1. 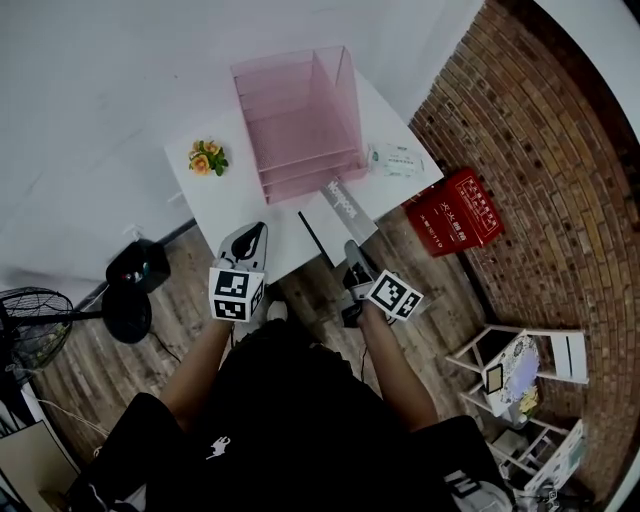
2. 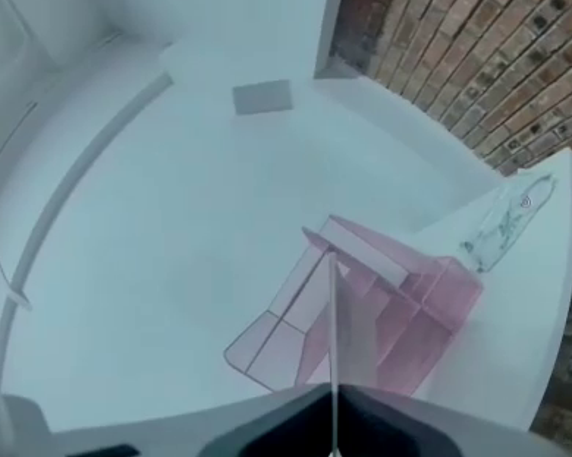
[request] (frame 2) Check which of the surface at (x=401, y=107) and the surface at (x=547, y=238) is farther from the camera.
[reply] surface at (x=401, y=107)
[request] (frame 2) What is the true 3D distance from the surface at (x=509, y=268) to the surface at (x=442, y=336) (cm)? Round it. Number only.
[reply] 14
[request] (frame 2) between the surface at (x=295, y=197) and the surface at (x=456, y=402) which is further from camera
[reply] surface at (x=295, y=197)
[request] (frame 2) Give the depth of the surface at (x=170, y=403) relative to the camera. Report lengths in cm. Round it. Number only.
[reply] 60
